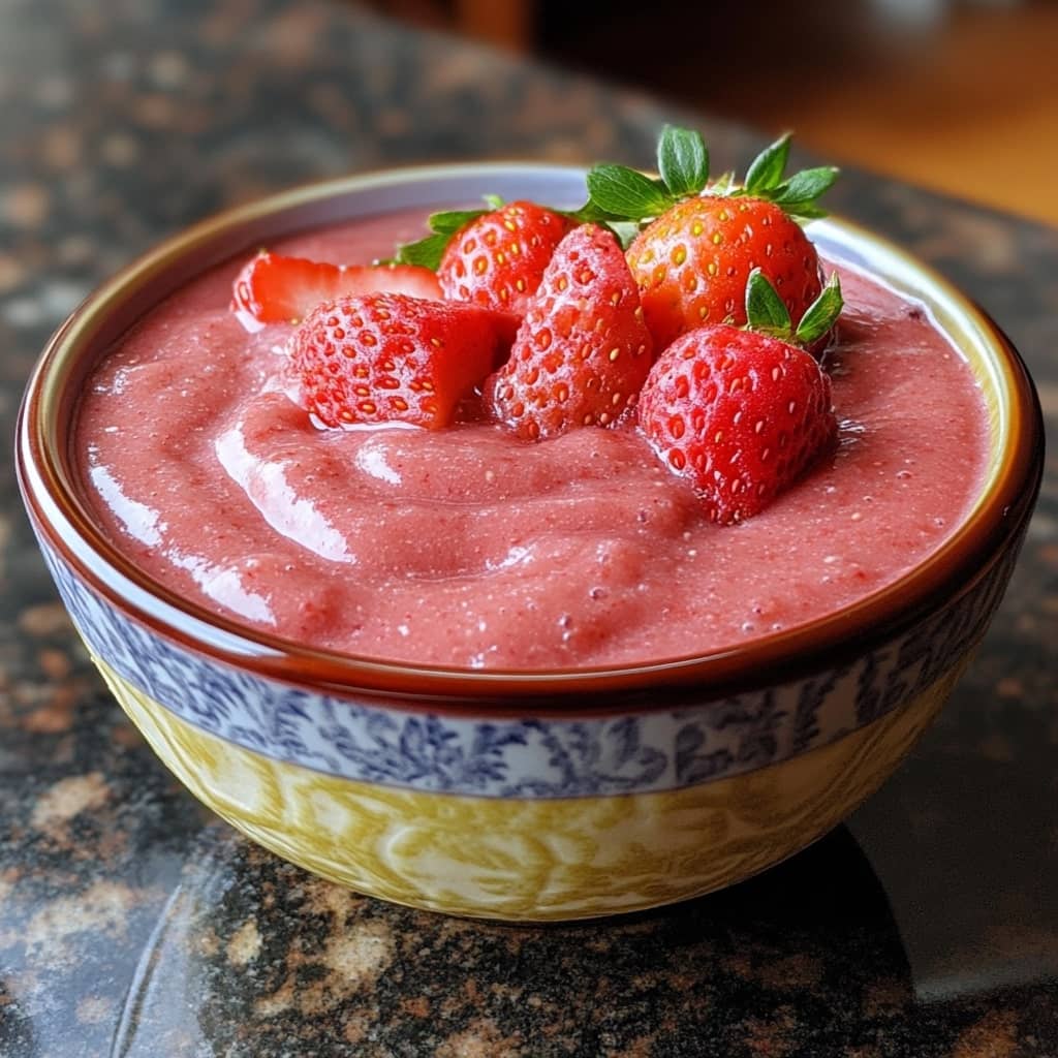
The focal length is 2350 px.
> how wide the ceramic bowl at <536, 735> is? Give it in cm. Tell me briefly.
Approximately 12 centimetres.
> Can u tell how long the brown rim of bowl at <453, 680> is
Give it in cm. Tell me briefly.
Best guess, 14 centimetres.
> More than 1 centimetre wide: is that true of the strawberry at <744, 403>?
Yes.
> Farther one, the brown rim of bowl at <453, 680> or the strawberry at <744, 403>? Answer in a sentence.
I'd go with the strawberry.
